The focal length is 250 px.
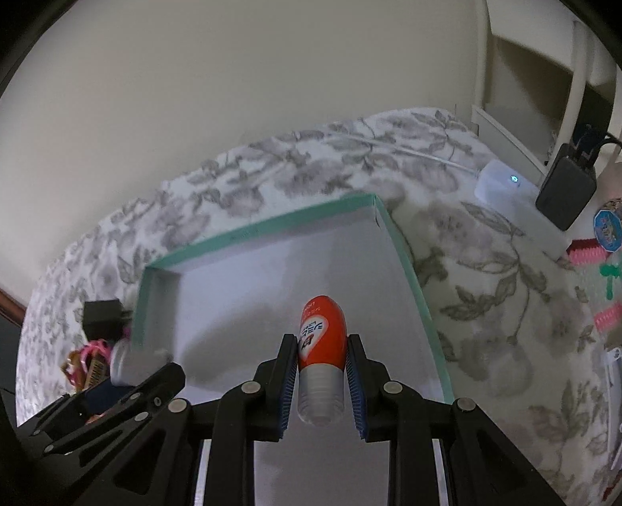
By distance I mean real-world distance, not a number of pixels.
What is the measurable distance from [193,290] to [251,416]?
0.18 m

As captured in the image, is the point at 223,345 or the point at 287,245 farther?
the point at 287,245

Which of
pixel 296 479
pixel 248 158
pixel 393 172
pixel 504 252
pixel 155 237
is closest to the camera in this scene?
pixel 296 479

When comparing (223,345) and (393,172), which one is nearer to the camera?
(223,345)

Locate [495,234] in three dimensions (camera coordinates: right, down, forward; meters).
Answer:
(0.167, -0.021, 0.177)

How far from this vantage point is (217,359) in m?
0.17

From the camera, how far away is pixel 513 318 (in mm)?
136

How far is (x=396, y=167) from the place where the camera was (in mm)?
248

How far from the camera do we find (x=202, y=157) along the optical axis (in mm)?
367

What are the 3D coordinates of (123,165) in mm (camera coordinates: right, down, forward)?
(-354, -175, 342)

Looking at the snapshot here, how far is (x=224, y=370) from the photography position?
0.536 ft

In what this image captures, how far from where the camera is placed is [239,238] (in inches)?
8.19

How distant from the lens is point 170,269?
0.718 feet

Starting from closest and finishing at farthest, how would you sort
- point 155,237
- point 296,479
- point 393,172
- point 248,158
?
point 296,479 → point 393,172 → point 155,237 → point 248,158

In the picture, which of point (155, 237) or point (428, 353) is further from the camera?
point (155, 237)

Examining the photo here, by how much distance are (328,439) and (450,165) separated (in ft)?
0.95

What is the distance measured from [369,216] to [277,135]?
0.751 feet

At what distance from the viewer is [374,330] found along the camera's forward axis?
15.8cm

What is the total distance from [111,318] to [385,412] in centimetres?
27.1

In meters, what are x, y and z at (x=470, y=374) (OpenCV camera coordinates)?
(0.108, 0.080, 0.125)

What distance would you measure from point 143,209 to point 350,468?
435mm

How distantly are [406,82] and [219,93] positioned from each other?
11.37 inches

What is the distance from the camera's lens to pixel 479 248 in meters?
0.17
